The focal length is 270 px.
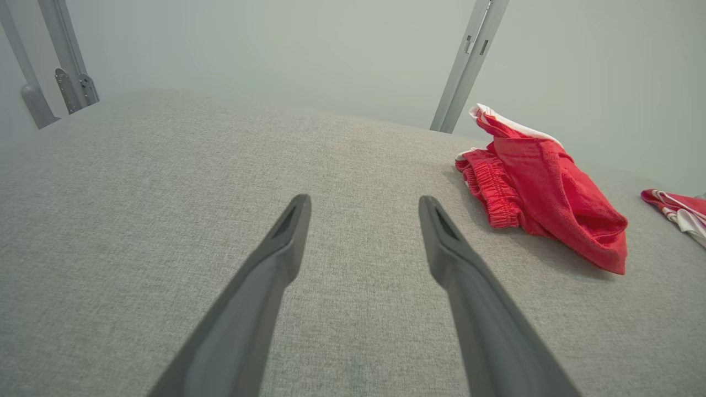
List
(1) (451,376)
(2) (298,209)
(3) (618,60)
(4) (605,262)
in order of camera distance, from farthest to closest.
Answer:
(3) (618,60)
(4) (605,262)
(1) (451,376)
(2) (298,209)

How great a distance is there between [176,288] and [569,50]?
916mm

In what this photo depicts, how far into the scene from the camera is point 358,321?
179 mm

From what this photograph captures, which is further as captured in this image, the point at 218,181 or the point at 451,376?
the point at 218,181

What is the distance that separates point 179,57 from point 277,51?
0.260 metres

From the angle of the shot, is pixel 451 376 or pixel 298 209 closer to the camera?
pixel 298 209

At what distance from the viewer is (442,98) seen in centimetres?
73.5

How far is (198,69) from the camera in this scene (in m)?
0.699

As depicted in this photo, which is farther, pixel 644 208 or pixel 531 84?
pixel 531 84

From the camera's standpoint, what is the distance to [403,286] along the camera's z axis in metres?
0.203

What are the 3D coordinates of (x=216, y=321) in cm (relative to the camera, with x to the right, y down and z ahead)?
(-3.0, 2.9, 5.8)

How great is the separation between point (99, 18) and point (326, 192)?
0.822 m

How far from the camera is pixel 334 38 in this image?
2.131 ft

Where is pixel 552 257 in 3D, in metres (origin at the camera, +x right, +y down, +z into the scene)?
(0.191, 0.064, 0.251)

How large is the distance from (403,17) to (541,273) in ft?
2.021

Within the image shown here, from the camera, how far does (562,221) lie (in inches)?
8.90

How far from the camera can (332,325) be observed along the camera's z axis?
0.175 metres

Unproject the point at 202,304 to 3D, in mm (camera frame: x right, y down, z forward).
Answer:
(-97, 74, 170)

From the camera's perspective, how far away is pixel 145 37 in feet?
2.138

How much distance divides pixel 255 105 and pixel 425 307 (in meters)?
0.375

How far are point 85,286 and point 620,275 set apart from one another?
17.34 inches

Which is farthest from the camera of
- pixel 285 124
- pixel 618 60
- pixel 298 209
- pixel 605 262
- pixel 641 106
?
pixel 641 106

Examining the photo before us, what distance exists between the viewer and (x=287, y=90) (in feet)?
2.388
